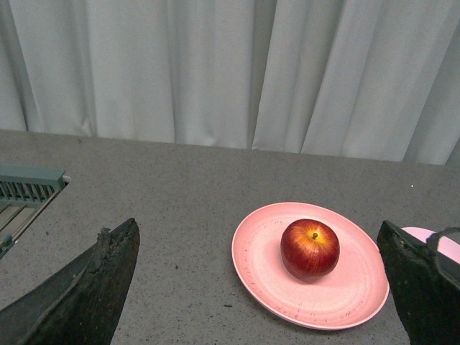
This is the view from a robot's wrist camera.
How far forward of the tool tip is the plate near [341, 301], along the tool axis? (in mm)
168 mm
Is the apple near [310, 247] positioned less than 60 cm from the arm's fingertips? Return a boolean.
True
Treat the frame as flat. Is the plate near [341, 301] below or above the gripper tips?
Below
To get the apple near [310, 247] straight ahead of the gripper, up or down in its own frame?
Down
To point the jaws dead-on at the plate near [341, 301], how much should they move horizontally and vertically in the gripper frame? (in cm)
14.0 cm to the right, 26.9 cm down
